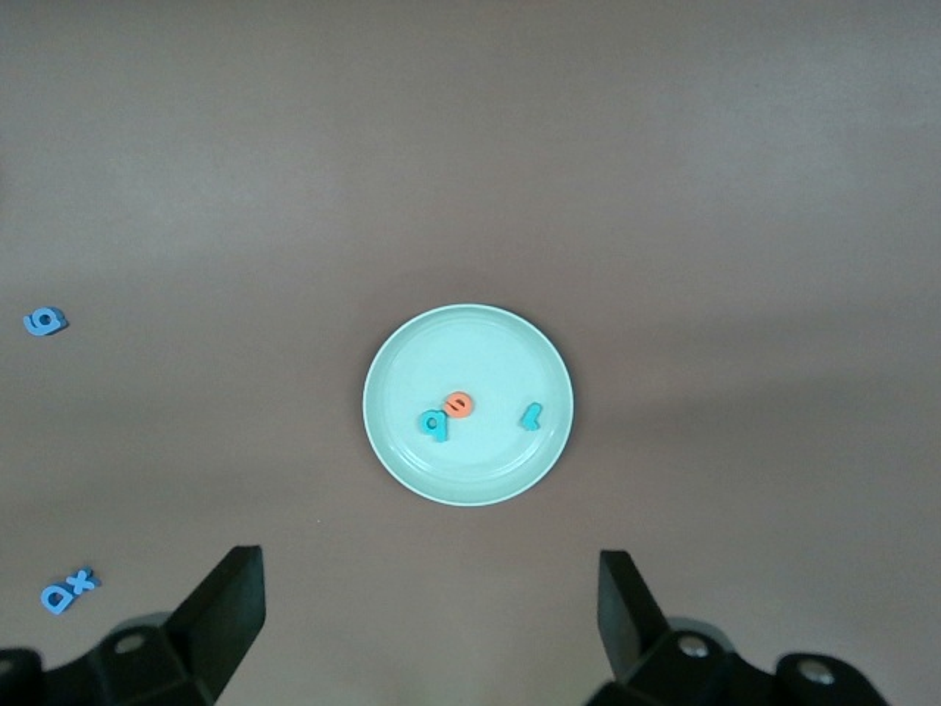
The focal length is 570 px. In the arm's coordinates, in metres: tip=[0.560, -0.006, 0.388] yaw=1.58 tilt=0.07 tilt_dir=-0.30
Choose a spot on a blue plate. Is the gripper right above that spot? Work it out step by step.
Blue plate: at (481, 352)
Spot straight below the gripper: (467, 345)
Error right in the image ≈ 0.014 m
Error up in the image ≈ -0.007 m
Image right, in the arm's axes = (cos(yaw), sin(yaw)) = (cos(1.58), sin(1.58)) = (-0.009, 1.000)
Image up, in the arm's axes = (-sin(yaw), cos(yaw)) = (-1.000, -0.009)
Move = error right × image right + error up × image up = 0.014 × (-0.009, 1.000) + (-0.007) × (-1.000, -0.009) = (0.007, 0.014) m
Target = tip + move = (0.560, -0.006) + (0.007, 0.014) = (0.567, 0.008) m
Distance to move = √(0.007² + 0.014²) = 0.016 m
Lined up (within 0.02 m)? 0.016 < 0.02, so yes
